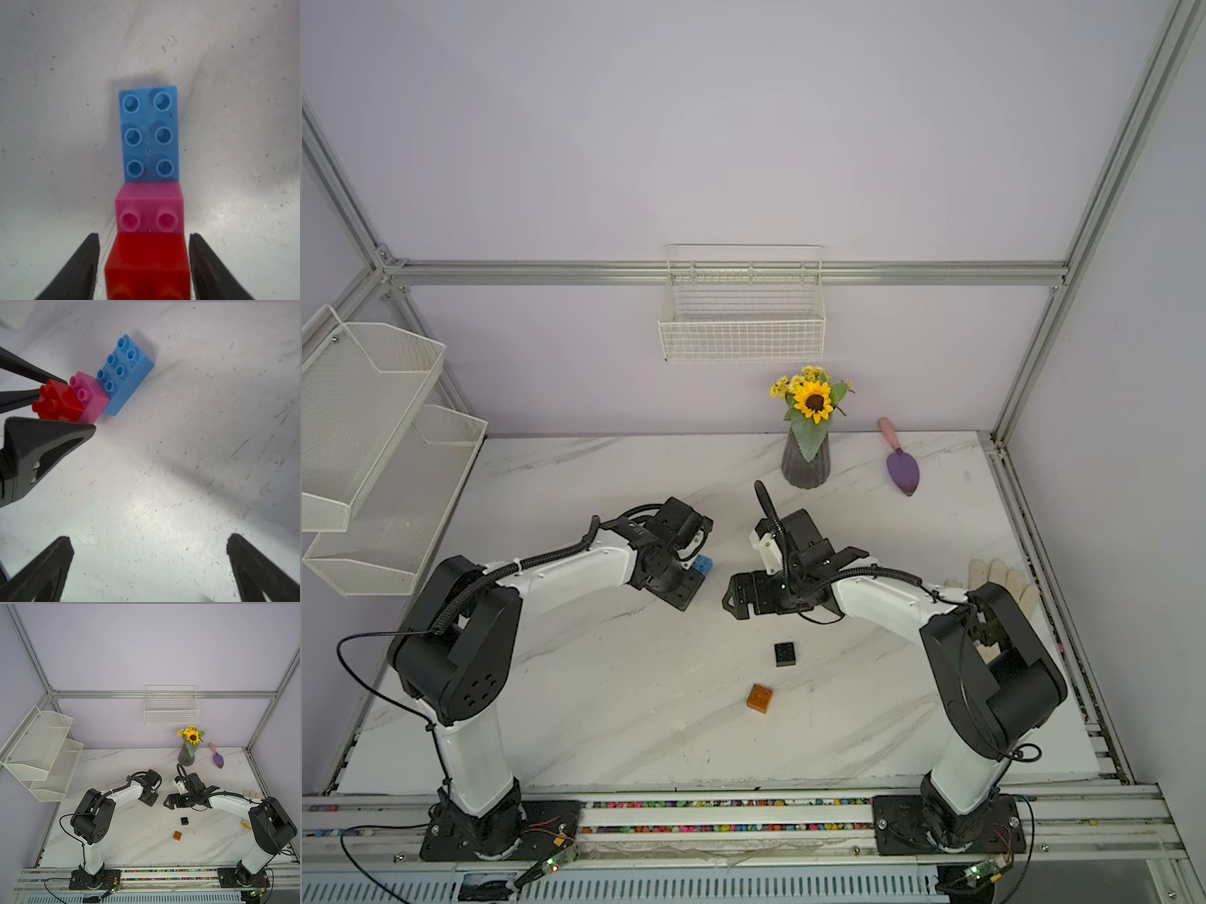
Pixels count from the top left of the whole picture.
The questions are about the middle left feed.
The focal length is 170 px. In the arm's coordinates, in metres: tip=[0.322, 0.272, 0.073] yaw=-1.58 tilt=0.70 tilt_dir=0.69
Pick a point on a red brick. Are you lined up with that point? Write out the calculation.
Red brick: at (55, 402)
Spot straight below the gripper: (179, 515)
Gap right in the image ≈ -0.085 m
Gap up in the image ≈ 0.087 m
Image right, in the arm's axes = (cos(yaw), sin(yaw)) = (cos(-1.58), sin(-1.58)) = (-0.009, -1.000)
Image up, in the arm's axes = (-sin(yaw), cos(yaw)) = (1.000, -0.009)
Move = gap right × image right + gap up × image up = -0.085 × (-0.009, -1.000) + 0.087 × (1.000, -0.009) = (0.088, 0.084) m
Goal = tip + move = (0.322, 0.272) + (0.088, 0.084) = (0.410, 0.356) m
Length of the move = √(0.088² + 0.084²) = 0.122 m
Lined up (within 0.02 m)? 0.122 ≥ 0.02, so no
